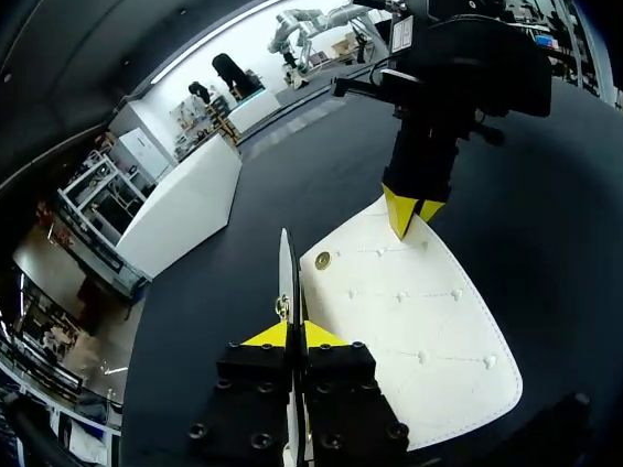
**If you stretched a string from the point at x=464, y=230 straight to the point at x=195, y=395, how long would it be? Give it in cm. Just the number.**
38

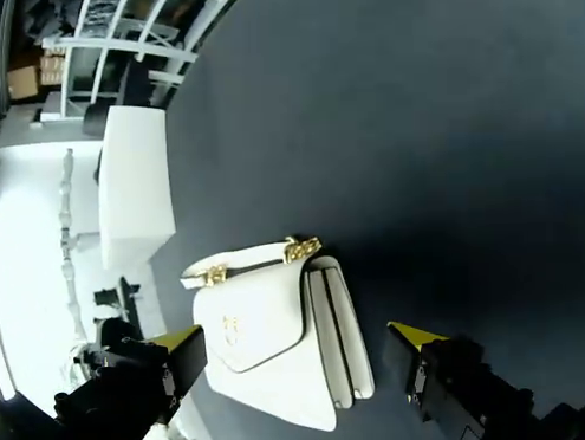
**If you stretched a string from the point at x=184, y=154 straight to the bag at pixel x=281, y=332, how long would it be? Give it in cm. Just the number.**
37

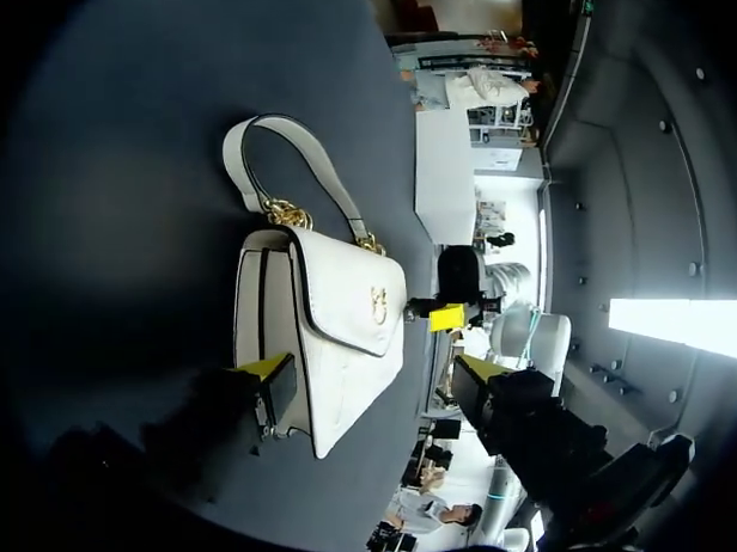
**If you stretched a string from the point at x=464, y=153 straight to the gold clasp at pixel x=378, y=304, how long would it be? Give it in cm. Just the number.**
52

